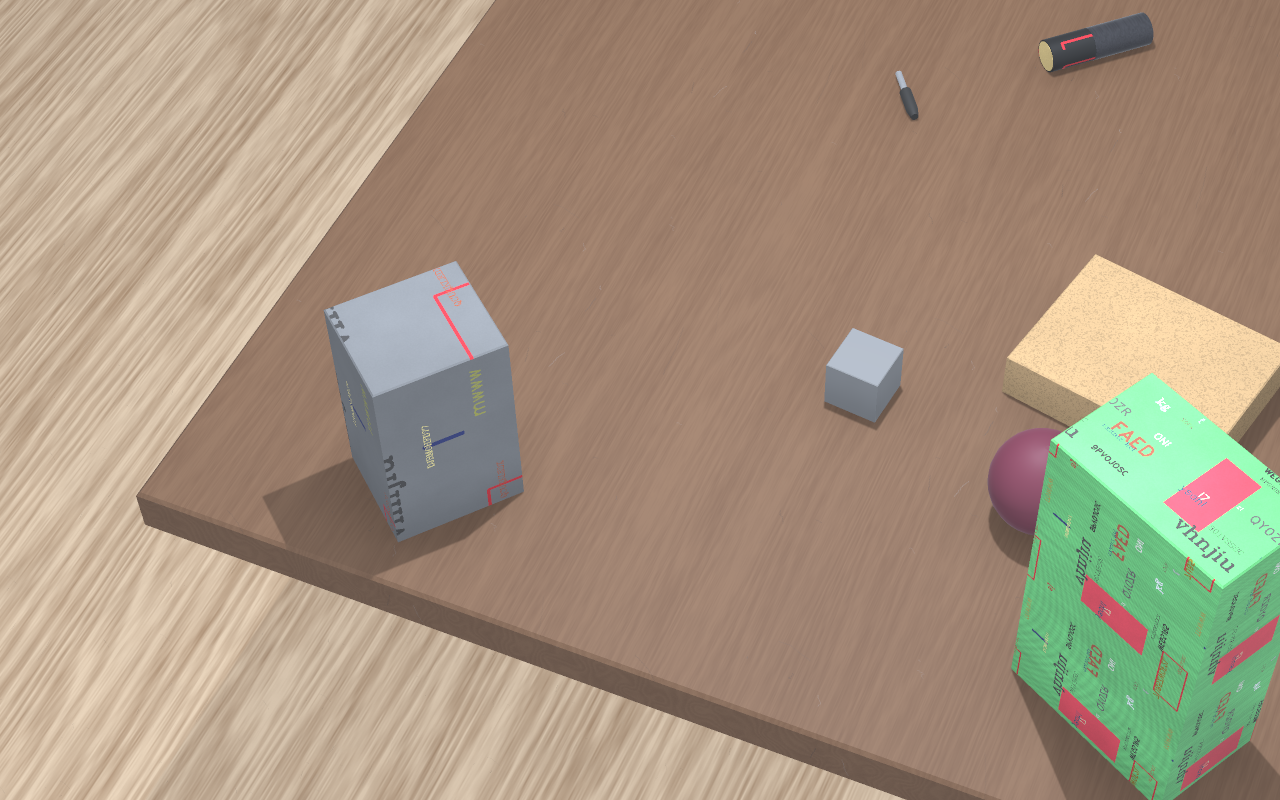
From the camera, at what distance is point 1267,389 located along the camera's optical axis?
1.261m

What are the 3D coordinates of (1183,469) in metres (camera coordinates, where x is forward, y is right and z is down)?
(1.018, 0.239, 0.031)

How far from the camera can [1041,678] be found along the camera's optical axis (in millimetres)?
1151

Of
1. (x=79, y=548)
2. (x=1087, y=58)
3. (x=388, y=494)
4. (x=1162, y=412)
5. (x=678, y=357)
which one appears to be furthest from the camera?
(x=79, y=548)

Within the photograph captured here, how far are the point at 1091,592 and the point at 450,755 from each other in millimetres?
1067

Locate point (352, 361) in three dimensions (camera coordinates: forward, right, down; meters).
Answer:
(1.157, -0.144, -0.019)

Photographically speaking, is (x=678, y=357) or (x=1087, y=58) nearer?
(x=678, y=357)

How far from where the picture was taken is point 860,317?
1329mm

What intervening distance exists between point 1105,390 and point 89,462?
1.288 m

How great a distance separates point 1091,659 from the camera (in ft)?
3.607

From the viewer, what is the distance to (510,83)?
4.804 ft

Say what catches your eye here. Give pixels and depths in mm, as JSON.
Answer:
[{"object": "block", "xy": [863, 375], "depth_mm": 1259}, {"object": "box", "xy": [1153, 588], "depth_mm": 1022}]

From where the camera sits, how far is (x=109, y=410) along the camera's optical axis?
2.308 meters

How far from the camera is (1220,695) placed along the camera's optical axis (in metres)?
1.066

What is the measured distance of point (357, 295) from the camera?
1.350 m

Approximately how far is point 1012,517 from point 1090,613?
0.129 m

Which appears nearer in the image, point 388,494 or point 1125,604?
point 1125,604

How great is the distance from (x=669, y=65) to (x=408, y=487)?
0.396 m
